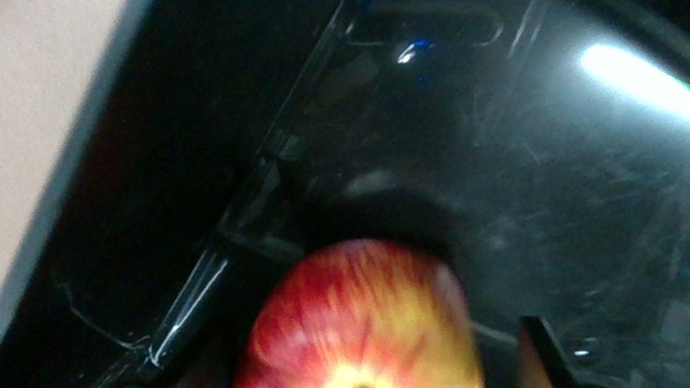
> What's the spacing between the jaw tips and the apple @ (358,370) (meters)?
about 0.041 meters
